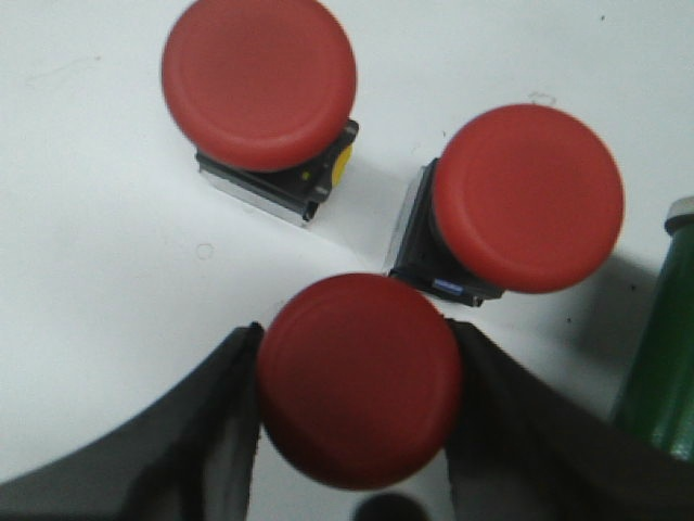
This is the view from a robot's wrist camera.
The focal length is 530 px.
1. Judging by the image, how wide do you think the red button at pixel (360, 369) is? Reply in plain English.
Measured across, the red button at pixel (360, 369) comes to 39 millimetres.
